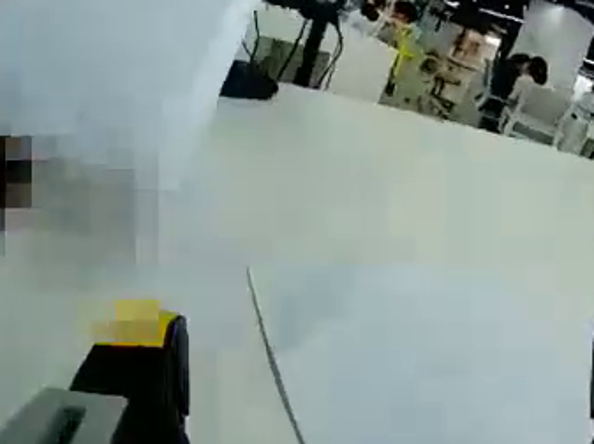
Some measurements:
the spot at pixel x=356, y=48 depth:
181.6 cm
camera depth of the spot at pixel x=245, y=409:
12.5 cm
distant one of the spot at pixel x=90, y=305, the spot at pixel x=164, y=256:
the spot at pixel x=164, y=256
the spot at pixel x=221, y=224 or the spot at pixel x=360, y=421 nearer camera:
the spot at pixel x=360, y=421
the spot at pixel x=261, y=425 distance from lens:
12.1 cm
